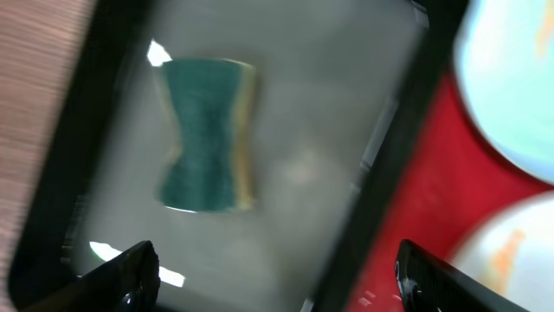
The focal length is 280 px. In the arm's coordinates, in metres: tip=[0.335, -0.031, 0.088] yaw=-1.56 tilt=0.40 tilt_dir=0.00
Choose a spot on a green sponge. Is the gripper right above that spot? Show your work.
Green sponge: at (209, 85)
Going straight down, the gripper lands at: (275, 198)
Offset right in the picture ≈ -0.040 m
Offset up in the picture ≈ 0.071 m
Picture right, in the arm's axes = (cos(yaw), sin(yaw)) = (cos(-1.56), sin(-1.56)) = (0.011, -1.000)
Picture up, in the arm's axes = (-sin(yaw), cos(yaw)) = (1.000, 0.011)
Move = offset right · picture right + offset up · picture up = -0.040 · (0.011, -1.000) + 0.071 · (1.000, 0.011) = (0.071, 0.041) m
Target = tip + move = (0.335, -0.031) + (0.071, 0.041) = (0.406, 0.010) m
Distance to move = √(0.071² + 0.041²) = 0.082 m
Lined up (within 0.02 m)? 0.082 ≥ 0.02, so no
